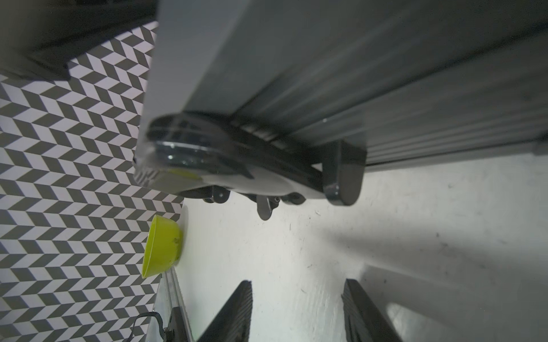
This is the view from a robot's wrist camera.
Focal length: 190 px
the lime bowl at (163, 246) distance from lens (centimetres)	35.8
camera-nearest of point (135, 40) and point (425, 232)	point (425, 232)
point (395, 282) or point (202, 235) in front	point (395, 282)
